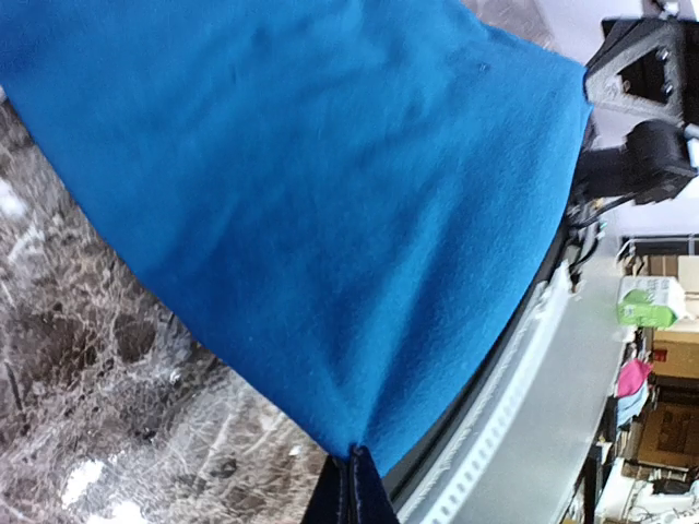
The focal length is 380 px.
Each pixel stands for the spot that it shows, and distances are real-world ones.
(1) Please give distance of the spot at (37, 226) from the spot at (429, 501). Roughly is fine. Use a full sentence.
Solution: In the real scene, the spot at (37, 226) and the spot at (429, 501) are separated by 265 mm, point to point.
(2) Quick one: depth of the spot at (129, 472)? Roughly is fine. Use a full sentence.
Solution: The z-distance from the camera to the spot at (129, 472) is 111 mm.
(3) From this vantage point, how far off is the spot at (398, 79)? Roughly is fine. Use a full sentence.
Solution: The estimated depth of the spot at (398, 79) from the camera is 159 mm.
